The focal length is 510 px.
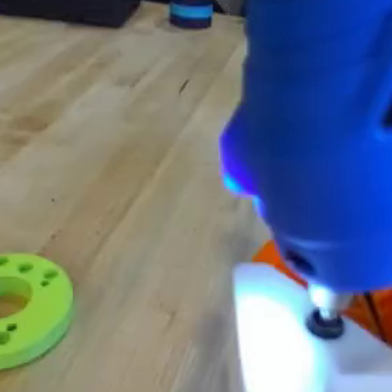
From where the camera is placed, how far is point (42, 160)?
0.505 metres

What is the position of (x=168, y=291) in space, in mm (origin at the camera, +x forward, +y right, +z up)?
(377, -20, -71)

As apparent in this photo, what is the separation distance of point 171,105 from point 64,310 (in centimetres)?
34.7

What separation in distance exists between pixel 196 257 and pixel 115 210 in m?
0.089

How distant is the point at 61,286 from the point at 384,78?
31.2 centimetres

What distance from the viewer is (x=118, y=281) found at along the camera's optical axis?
1.251 feet

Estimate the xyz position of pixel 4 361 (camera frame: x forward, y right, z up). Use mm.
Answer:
(308, -113, -98)

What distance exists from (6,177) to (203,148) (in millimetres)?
198

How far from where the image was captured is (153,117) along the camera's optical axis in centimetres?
59.5

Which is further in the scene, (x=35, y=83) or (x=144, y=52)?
(x=144, y=52)

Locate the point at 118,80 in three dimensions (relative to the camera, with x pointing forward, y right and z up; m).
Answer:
(0.672, -0.101, 0.151)

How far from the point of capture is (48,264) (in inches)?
14.28

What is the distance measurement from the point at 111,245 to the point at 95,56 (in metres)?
0.405

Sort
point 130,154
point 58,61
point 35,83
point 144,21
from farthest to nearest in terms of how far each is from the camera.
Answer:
point 144,21
point 58,61
point 35,83
point 130,154

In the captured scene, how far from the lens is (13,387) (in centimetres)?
30.7

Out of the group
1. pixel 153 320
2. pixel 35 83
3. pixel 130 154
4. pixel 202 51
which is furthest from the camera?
pixel 202 51

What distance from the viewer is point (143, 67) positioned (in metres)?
0.712

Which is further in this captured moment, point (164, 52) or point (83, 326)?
point (164, 52)

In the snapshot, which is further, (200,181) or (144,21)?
(144,21)

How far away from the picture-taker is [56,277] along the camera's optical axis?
0.354 m

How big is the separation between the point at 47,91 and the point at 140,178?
0.717 feet

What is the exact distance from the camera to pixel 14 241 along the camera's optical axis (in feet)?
1.343

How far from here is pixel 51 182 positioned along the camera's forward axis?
478 mm
